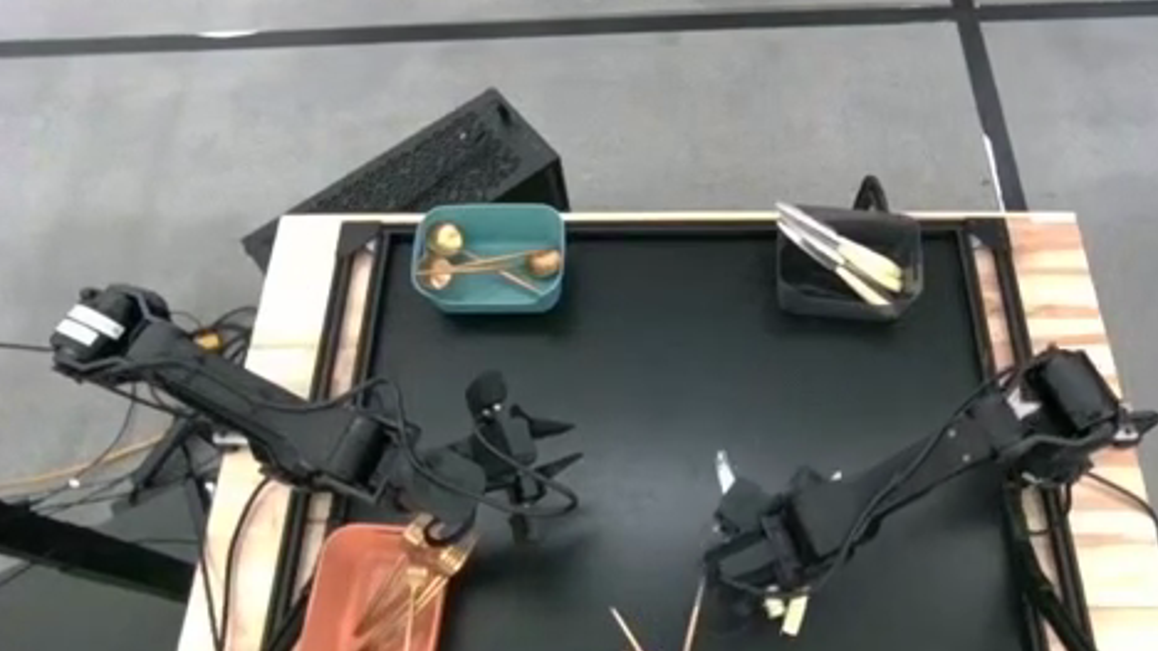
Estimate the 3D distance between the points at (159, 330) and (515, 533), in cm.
37.6
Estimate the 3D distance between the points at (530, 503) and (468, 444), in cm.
8.6
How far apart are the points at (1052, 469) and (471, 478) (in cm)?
63.3
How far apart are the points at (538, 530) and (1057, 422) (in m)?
0.491
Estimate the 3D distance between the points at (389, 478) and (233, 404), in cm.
15.0
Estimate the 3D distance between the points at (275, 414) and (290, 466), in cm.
20.1
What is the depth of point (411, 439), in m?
0.739
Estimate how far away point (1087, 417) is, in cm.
65.9
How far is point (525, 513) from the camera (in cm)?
79.2
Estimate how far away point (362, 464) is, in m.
0.730
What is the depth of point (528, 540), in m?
0.794
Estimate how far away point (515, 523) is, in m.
0.806
